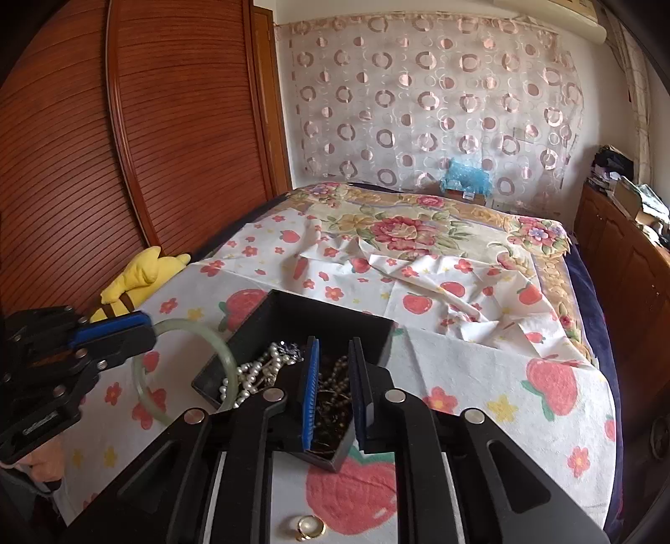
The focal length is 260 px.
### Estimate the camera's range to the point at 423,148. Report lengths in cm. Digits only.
163.1

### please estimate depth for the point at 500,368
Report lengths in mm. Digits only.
214

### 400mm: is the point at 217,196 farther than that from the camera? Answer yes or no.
yes

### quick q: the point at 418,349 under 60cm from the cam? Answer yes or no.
yes

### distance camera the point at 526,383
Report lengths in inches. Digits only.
7.6

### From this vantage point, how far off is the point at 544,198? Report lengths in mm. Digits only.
1338

